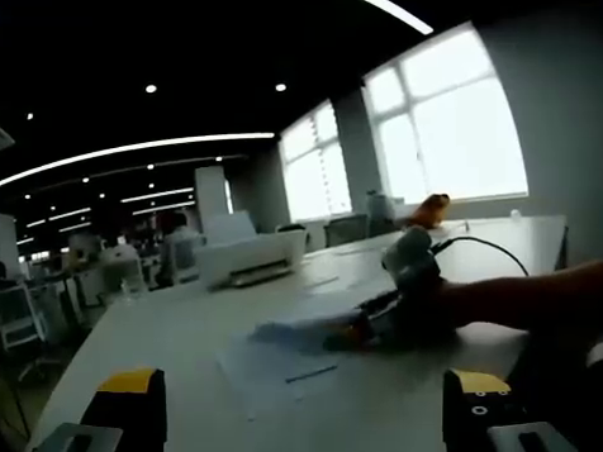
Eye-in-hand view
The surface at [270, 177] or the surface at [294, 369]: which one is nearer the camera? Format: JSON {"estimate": "surface at [294, 369]"}
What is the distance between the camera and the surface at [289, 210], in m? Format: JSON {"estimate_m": 5.11}
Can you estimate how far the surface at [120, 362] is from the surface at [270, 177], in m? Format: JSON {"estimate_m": 5.35}
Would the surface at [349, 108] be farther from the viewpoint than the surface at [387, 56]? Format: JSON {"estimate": true}
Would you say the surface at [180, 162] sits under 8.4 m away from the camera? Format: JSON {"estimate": true}
